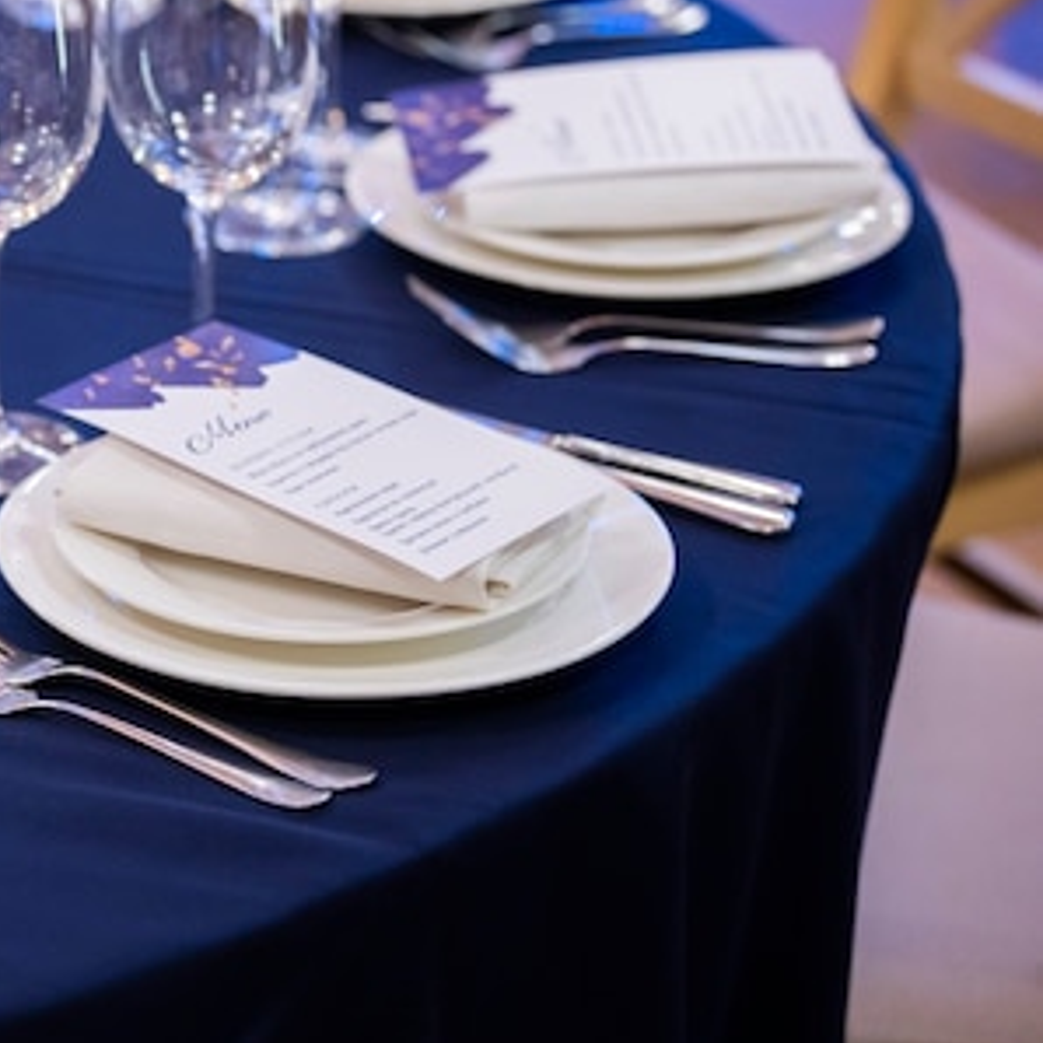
> How far back from the lens is pixel column 635, row 519?
about 5.9 ft
> What is the Euclidean distance between the cutlery set seen at column 19, row 677 and the menu card seen at column 330, row 449?
about 0.5 ft
> Tell me how far into the scene the menu card seen at column 330, row 449 sits, measured from the camera.
about 5.9 ft
> From the camera, how far is the folded white napkin seen at column 267, row 530?
about 5.7 ft
